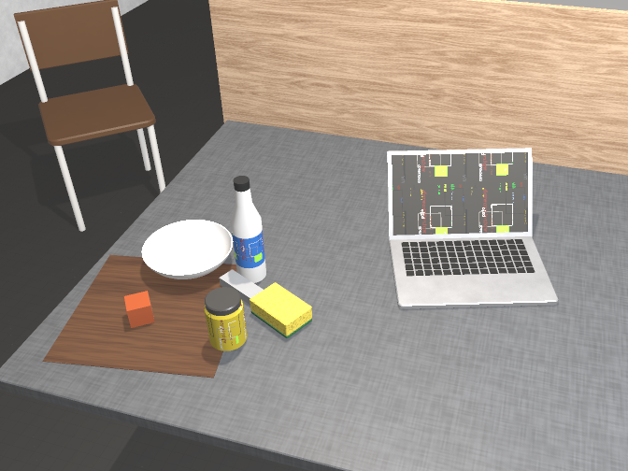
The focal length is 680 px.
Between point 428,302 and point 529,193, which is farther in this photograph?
point 529,193

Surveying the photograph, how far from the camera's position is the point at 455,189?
57.57 inches

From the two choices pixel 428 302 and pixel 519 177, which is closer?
pixel 428 302

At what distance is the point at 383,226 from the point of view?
1533 millimetres

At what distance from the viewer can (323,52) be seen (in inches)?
68.72

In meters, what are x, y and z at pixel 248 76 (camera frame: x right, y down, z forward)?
(-0.180, -0.435, 1.859)

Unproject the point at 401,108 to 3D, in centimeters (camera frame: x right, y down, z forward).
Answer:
(22.9, -33.1, 176.7)

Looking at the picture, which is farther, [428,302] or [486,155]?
[486,155]

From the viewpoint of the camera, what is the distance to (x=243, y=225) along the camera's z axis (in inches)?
51.41

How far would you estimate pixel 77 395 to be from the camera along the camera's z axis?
1.176 m

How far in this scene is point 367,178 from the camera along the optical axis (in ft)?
5.559

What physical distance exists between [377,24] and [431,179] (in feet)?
1.481

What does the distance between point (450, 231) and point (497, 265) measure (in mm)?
134

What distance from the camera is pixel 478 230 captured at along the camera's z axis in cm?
146.8

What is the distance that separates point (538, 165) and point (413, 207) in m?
0.455

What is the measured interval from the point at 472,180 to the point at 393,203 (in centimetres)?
17.7

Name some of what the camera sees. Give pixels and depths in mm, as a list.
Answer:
- laptop [463,229]: 1468 mm
- bowl [187,249]: 1482 mm
- sponge [281,309]: 1274 mm
- bottle [248,234]: 1315 mm

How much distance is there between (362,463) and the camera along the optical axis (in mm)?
1047
